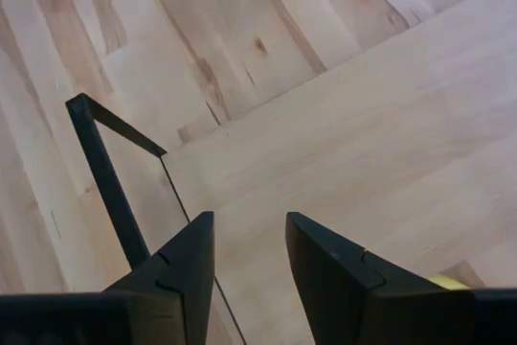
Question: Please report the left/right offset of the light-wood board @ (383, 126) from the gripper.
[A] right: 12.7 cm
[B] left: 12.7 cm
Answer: A

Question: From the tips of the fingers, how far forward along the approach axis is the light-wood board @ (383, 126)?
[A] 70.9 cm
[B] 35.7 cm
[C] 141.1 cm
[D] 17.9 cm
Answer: D

